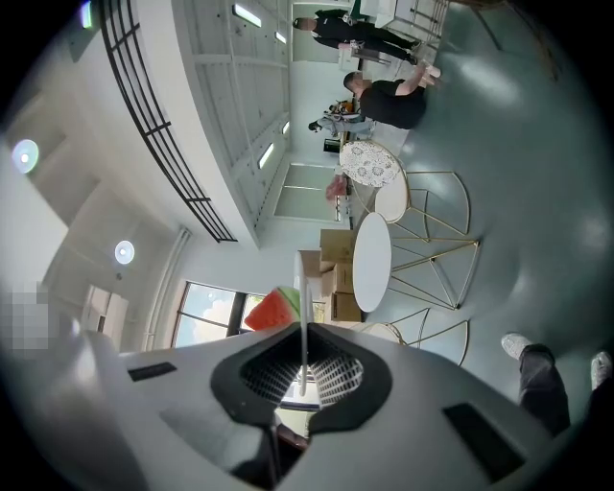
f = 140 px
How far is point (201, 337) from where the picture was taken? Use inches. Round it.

108 inches, roughly.

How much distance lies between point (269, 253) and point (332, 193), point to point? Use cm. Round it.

They're about 282 centimetres apart.

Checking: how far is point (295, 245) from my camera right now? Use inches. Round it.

149 inches or so.

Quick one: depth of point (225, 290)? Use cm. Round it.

Roughly 327 centimetres from the viewpoint.

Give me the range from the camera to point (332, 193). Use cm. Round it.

The camera is 457 centimetres from point (332, 193).

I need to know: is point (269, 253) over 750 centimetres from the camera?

No.

